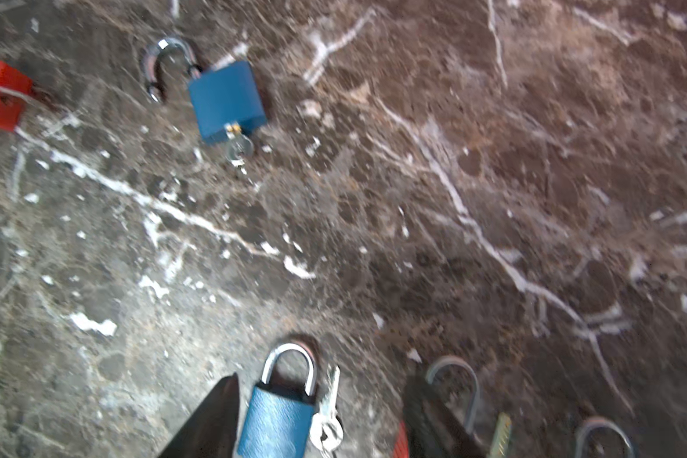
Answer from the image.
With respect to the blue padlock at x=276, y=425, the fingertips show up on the right side of the frame.
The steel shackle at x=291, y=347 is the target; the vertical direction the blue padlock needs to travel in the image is up.
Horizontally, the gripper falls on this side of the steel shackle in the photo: right
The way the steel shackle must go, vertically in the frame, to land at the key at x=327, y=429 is down.
